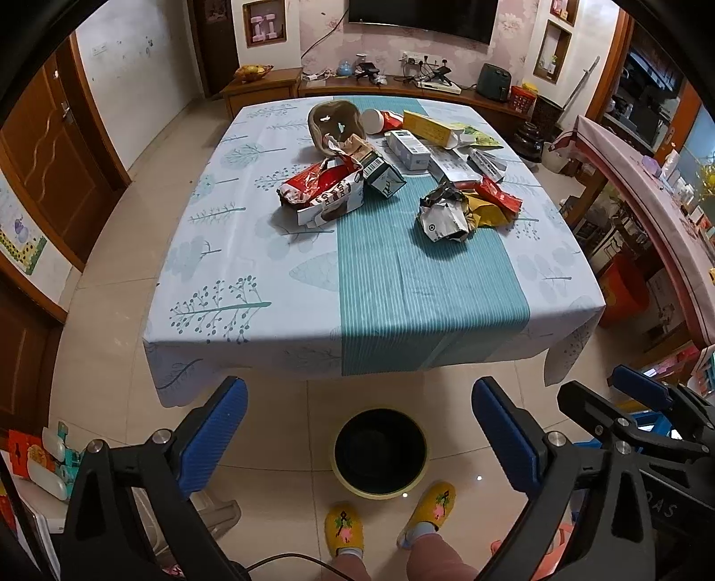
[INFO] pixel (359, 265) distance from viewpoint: 31.0 centimetres
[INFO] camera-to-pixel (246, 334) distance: 26.5 centimetres
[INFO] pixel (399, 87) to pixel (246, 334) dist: 189.7 centimetres
